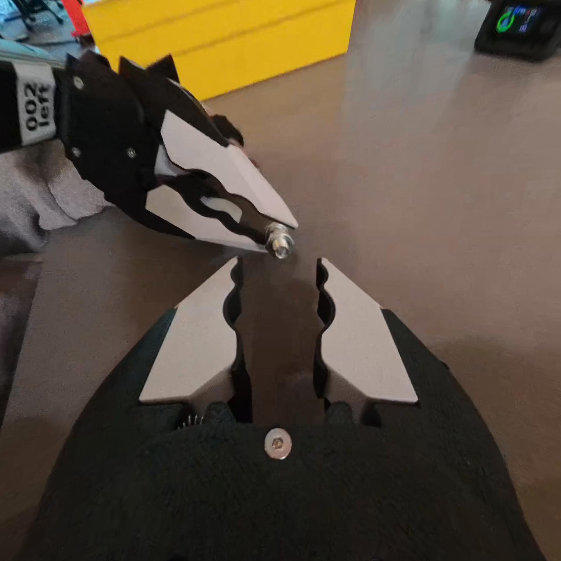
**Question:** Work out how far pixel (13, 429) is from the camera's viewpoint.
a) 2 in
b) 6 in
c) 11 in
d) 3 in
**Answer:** b)

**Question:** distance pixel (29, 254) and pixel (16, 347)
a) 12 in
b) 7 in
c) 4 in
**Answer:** c)

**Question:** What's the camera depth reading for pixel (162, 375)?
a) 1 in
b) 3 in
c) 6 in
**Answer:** b)

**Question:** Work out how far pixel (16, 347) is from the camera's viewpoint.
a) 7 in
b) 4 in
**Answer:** a)

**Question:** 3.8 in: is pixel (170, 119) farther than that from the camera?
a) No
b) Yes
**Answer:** b)

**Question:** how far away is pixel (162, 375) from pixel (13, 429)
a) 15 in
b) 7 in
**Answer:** b)

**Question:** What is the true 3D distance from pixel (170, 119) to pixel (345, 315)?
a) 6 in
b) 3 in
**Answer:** a)

